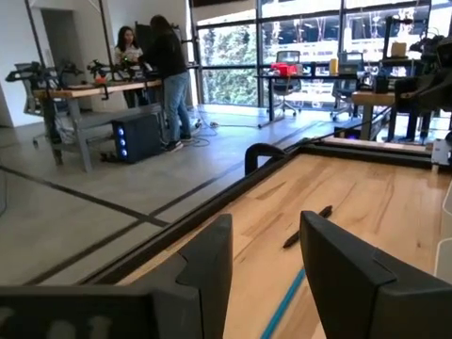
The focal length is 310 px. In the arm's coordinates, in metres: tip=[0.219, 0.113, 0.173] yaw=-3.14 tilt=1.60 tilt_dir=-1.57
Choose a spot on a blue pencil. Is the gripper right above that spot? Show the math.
Blue pencil: pixel (284, 304)
Going straight down, the gripper lands: below the image
Gap right in the image ≈ 0.034 m
Gap up in the image ≈ 0.162 m
Image right, in the arm's axes = (cos(yaw), sin(yaw)) = (cos(-3.14), sin(-3.14)) = (-1.000, -0.002)
Image up, in the arm's axes = (-sin(yaw), cos(yaw)) = (0.002, -1.000)
Move = gap right × image right + gap up × image up = 0.034 × (-1.000, -0.002) + 0.162 × (0.002, -1.000) = (-0.034, -0.162) m
New position = tip + move = (0.219, 0.113) + (-0.034, -0.162) = (0.185, -0.049) m
Length of the move = √((-0.034)² + (-0.162)²) = 0.166 m
Lined up (within 0.02 m)? 0.166 ≥ 0.02, so no
